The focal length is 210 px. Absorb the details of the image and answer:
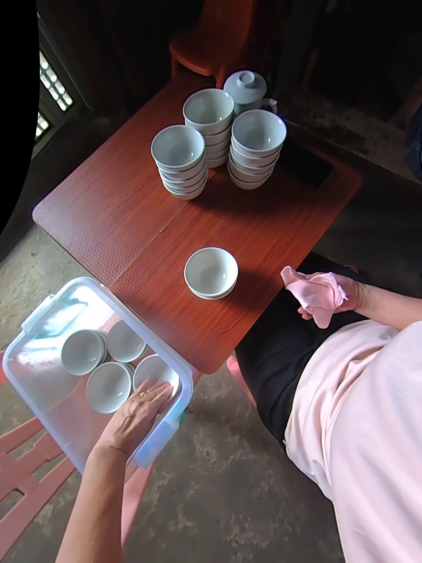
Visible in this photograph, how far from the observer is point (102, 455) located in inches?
12.43

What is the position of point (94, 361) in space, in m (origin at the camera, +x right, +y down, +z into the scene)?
(-0.273, 0.186, 0.488)

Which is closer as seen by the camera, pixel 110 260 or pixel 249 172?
pixel 249 172

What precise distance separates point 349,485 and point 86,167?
723mm

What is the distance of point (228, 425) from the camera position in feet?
2.826

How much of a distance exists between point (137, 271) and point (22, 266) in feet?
3.114

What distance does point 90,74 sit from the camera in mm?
954

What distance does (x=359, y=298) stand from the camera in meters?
0.419

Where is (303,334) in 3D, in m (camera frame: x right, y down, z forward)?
(0.203, 0.115, 0.455)

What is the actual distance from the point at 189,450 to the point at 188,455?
1.7 centimetres

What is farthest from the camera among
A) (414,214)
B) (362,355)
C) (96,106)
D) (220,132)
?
(96,106)

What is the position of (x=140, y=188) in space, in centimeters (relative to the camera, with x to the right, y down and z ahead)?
(-17.2, -22.7, 50.8)

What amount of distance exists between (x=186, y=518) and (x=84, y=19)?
200.2 centimetres

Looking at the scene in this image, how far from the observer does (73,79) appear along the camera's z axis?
0.947m

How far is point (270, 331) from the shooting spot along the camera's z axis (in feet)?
1.552

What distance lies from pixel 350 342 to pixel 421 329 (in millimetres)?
128

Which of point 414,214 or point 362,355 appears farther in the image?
point 414,214

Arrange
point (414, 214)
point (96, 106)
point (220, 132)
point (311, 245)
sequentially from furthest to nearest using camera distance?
1. point (96, 106)
2. point (414, 214)
3. point (311, 245)
4. point (220, 132)

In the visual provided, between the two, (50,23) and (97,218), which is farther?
(50,23)

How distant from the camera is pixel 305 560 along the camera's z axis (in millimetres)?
721

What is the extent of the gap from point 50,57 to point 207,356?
1.380 meters

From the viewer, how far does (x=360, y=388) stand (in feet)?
0.824

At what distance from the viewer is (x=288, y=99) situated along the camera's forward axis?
0.575m
